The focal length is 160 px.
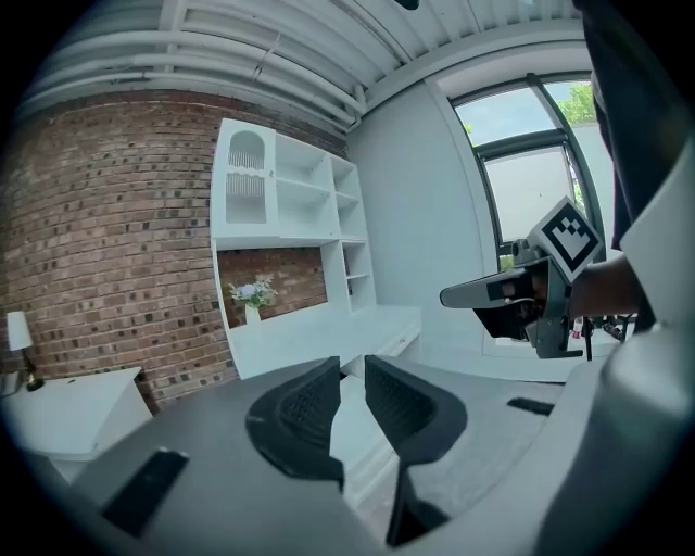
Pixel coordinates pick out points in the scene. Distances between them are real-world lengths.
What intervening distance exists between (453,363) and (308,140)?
7.905 feet

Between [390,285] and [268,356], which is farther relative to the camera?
[390,285]

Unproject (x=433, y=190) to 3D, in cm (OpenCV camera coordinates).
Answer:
(67.0, -67.7, 111.9)

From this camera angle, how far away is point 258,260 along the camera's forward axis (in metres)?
0.974

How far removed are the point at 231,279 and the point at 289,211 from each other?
1.929ft

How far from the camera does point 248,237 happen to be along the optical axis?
0.664 metres

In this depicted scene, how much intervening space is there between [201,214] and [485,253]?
1829 mm

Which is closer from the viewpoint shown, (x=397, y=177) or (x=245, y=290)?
(x=245, y=290)

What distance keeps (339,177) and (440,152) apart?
2.892 feet

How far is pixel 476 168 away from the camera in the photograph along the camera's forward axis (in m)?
0.870

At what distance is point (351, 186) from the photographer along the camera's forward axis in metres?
1.299

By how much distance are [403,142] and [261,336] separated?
6.095 feet

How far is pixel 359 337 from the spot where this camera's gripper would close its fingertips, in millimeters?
673

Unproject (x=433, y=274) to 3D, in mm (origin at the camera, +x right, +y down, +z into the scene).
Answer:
(678, -18, 1218)

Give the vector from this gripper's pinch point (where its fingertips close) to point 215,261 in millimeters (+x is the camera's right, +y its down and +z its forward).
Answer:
(-552, -116, 453)

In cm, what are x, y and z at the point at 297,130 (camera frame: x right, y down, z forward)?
(-48.3, -137.0, 120.1)

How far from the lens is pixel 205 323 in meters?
0.734

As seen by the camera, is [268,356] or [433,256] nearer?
[268,356]

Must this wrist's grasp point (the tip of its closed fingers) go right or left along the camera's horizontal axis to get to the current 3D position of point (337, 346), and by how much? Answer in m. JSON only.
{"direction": "left", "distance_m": 0.056}

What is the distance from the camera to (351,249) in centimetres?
137.9

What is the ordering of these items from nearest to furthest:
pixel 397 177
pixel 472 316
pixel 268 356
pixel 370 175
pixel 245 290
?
1. pixel 268 356
2. pixel 245 290
3. pixel 472 316
4. pixel 397 177
5. pixel 370 175

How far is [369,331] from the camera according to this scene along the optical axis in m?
0.789

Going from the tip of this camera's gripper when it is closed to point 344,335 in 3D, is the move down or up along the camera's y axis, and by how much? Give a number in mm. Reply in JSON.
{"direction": "down", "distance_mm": 236}

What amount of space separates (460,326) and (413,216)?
3.160ft

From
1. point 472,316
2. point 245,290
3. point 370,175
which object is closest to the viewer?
point 245,290

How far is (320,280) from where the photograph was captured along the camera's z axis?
131.7 cm

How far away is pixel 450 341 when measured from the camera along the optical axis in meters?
1.162
